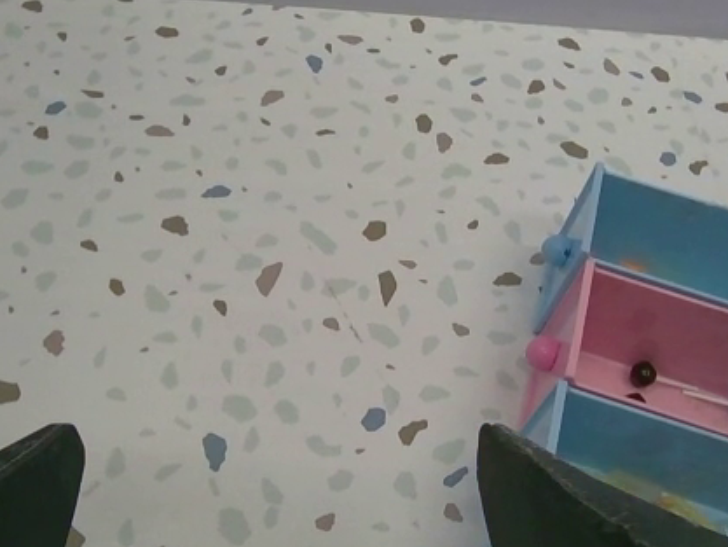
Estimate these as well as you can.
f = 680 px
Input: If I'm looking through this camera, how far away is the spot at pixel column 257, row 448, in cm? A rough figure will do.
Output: The spot at pixel column 257, row 448 sits about 36 centimetres away.
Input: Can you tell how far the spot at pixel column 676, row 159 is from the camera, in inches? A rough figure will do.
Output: Somewhere near 21 inches.
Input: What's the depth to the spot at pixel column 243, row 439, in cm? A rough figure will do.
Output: It's roughly 36 centimetres from the lens.
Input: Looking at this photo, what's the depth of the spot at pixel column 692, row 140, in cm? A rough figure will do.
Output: Looks like 54 centimetres.
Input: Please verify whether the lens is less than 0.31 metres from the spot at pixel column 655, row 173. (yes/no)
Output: No
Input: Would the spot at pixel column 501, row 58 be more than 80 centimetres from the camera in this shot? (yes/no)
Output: No
